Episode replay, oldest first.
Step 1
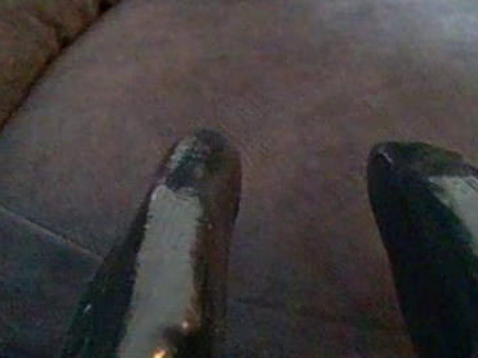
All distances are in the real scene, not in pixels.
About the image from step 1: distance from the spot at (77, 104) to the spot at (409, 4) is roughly 23.4 centimetres
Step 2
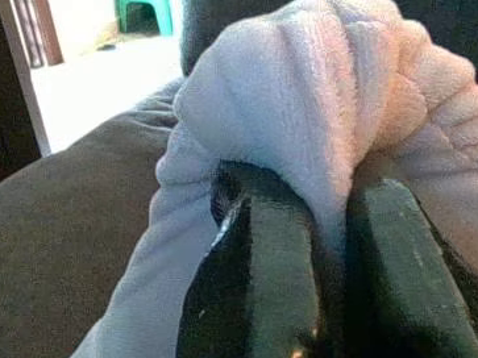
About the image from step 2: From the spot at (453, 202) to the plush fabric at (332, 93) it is 4.5 centimetres.
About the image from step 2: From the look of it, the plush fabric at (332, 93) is 8.2 centimetres from the camera.
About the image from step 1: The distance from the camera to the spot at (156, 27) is 37.5 centimetres.
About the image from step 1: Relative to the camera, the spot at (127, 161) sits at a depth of 30.1 centimetres.
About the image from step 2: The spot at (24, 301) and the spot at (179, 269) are 38.4 centimetres apart.
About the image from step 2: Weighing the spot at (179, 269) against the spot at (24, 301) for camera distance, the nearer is the spot at (179, 269).
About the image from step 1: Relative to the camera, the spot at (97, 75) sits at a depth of 34.3 centimetres.
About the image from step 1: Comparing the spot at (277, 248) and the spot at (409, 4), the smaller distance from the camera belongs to the spot at (277, 248).
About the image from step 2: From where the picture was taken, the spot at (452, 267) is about 6.4 centimetres away.
